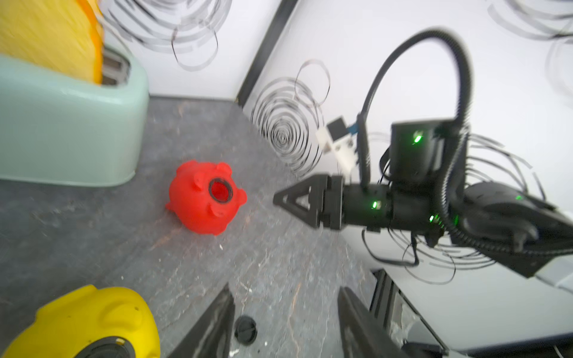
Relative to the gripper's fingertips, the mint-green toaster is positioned 0.238 m left, 0.040 m up and 0.166 m forward.
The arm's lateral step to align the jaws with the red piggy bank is 0.119 m left.
